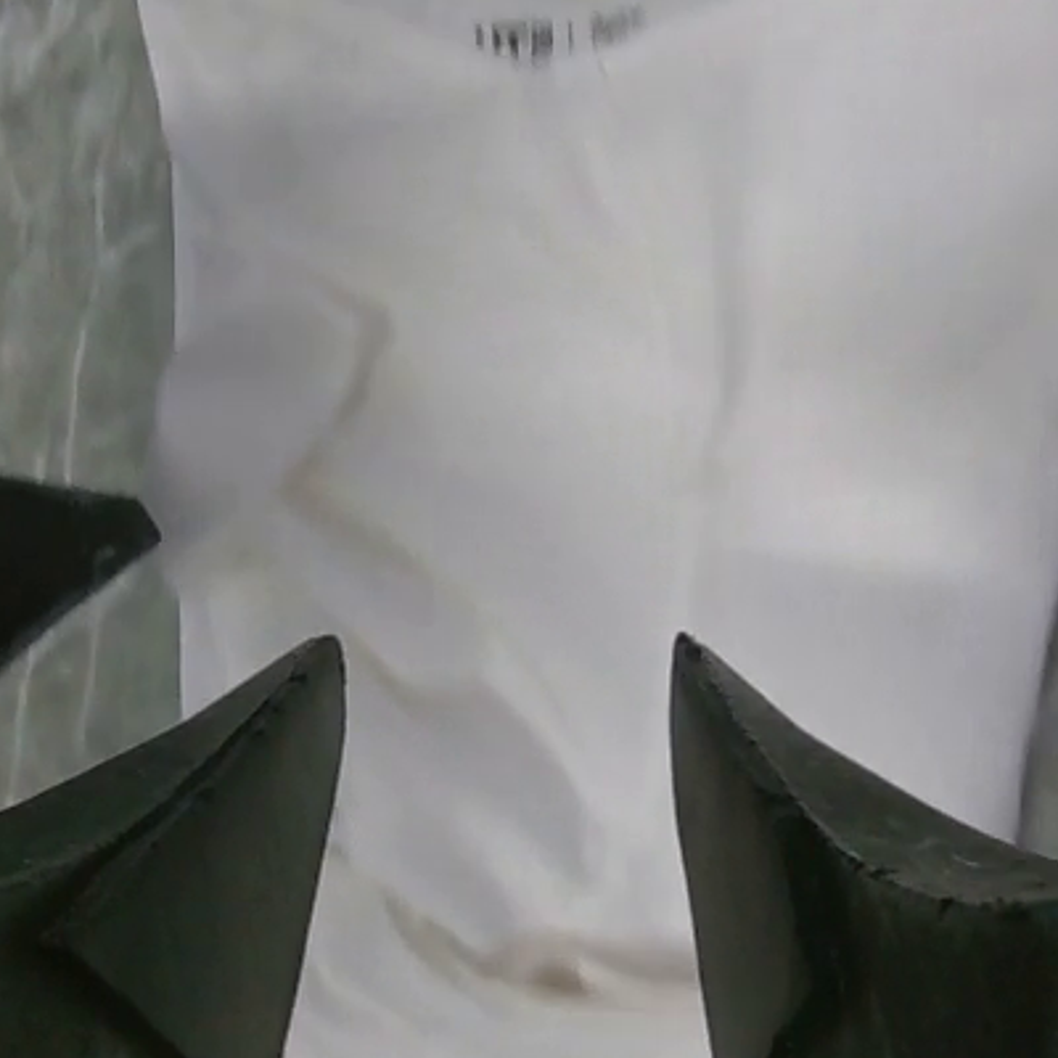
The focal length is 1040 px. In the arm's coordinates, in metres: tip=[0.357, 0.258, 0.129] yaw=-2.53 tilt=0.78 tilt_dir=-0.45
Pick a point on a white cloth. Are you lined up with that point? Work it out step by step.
White cloth: pixel (651, 265)
Where the gripper would land if lowered vertically: (734, 521)
Error right in the image ~ -0.021 m
Error up in the image ~ 0.060 m
Image right, in the arm's axes = (cos(yaw), sin(yaw)) = (cos(-2.53), sin(-2.53)) = (-0.819, -0.574)
Image up, in the arm's axes = (-sin(yaw), cos(yaw)) = (0.574, -0.819)
Move = error right * image right + error up * image up = -0.021 * (-0.819, -0.574) + 0.060 * (0.574, -0.819) = (0.052, -0.037) m
Target = tip + move = (0.357, 0.258) + (0.052, -0.037) = (0.409, 0.221) m
Distance to move = sqrt(0.052**2 + (-0.037)**2) = 0.064 m
Lined up (within 0.02 m)? 0.064 >= 0.02, so no
